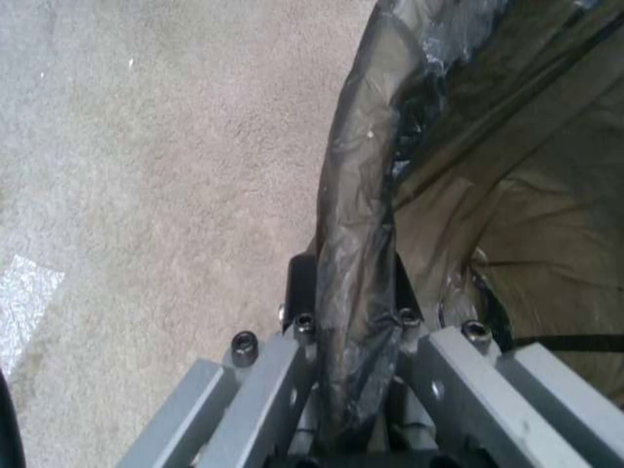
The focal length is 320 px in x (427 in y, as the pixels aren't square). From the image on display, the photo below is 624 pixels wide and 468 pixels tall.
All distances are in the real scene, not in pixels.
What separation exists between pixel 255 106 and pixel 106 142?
14.9 cm

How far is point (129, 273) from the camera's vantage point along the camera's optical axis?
11.52 inches

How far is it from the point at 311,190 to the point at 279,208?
3.7 cm

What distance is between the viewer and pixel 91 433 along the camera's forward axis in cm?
26.2

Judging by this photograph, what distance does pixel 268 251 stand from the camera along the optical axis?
12.30 inches

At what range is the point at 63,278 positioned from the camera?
29.3 cm

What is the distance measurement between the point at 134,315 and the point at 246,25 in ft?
0.847

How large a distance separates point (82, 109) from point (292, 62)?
21.7cm

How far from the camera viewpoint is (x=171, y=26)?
33.9cm

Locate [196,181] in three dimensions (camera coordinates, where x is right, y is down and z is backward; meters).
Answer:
(-0.113, -0.043, -0.315)

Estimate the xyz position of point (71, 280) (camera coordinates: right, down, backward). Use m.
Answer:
(-0.222, 0.028, -0.293)

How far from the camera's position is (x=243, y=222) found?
1.030 ft

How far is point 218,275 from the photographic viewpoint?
300 mm

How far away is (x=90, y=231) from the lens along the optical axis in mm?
296

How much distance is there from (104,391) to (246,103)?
0.798 ft

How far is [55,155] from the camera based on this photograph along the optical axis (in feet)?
0.991

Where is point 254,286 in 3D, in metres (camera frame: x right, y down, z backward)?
(-0.053, 0.034, -0.304)

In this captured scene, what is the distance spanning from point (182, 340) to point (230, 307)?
47 mm
